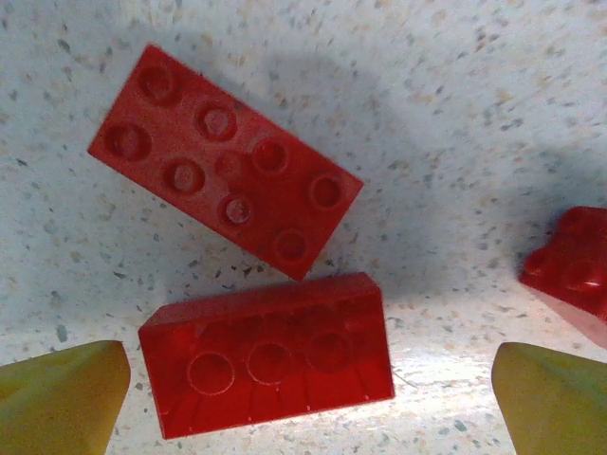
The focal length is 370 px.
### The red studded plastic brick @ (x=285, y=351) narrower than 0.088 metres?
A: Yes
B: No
A

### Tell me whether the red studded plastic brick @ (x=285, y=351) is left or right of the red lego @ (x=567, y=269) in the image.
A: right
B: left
B

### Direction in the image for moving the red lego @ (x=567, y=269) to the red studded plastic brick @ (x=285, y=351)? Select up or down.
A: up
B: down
B

